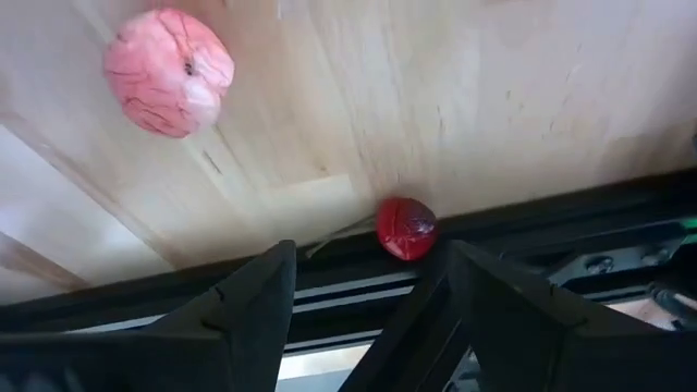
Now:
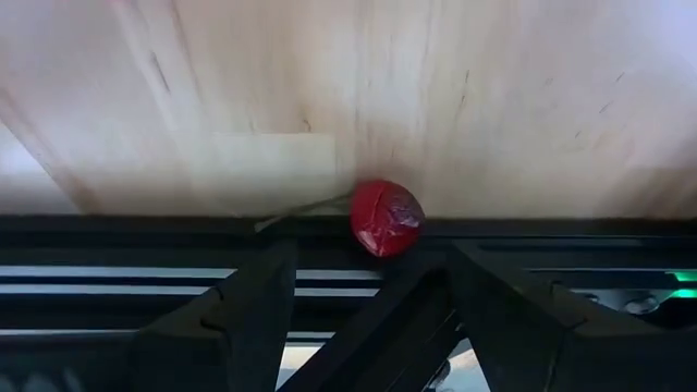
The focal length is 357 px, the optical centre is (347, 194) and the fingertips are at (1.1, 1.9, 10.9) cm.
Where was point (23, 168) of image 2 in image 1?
[131, 245]
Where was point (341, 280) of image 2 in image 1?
[383, 284]
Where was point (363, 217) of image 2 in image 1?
[385, 231]
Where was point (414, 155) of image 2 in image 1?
[416, 172]
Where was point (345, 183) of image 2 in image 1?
[368, 206]
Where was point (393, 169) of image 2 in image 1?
[403, 187]
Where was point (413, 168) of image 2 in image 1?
[418, 182]
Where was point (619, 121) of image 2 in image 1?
[584, 106]
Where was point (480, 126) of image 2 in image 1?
[463, 139]
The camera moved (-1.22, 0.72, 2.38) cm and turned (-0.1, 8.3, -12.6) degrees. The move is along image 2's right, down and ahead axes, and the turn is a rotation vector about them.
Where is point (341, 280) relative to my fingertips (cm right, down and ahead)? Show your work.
Same point in image 1: (383, 284)
Lens distortion: small
With the camera's turn undone = (383, 284) rotated by (0.1, -8.3, 12.6) degrees = (311, 283)
Parallax in x = 311 - 341 = -30 px
Pixels from centre = 311 - 347 = -36 px
Depth = (focal length * move right - pixels from centre * move ahead) / parallax = (357 * (-1.22) - (-36) * 2.38) / (-30) = (-435.54 - (-85.68)) / (-30) = -349.86 / (-30) = 11.7 cm
Right of the camera = (x - centre x) * depth / focal length = (341 - 347) * 11.7 / 357 = -0.2 cm
Down from the camera = (y - centre y) * depth / focal length = (280 - 194) * 11.7 / 357 = 2.8 cm
Offset = (right, down, depth) - fingertips = (-0.2, 2.8, 11.7) - (1.1, 1.9, 10.9) = (-1.3, 0.9, 0.8) cm
Between the fingers? maybe
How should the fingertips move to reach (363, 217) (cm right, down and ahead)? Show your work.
Same point in image 1: (385, 231)
Lens distortion: small
With the camera's turn undone = (385, 231) rotated by (0.1, -8.3, 12.6) degrees = (325, 232)
Parallax in x = 325 - 363 = -38 px
Pixels from centre = 325 - 347 = -22 px
Depth = (focal length * move right - pixels from centre * move ahead) / parallax = (357 * (-1.22) - (-22) * 2.38) / (-38) = (-435.54 - (-52.36)) / (-38) = -383.18 / (-38) = 10.1 cm
Right of the camera = (x - centre x) * depth / focal length = (363 - 347) * 10.1 / 357 = 0.5 cm
Down from the camera = (y - centre y) * depth / focal length = (217 - 194) * 10.1 / 357 = 0.7 cm
Offset = (right, down, depth) - fingertips = (0.5, 0.7, 10.1) - (1.1, 1.9, 10.9) = (-0.6, -1.2, -0.8) cm
Between the fingers? maybe
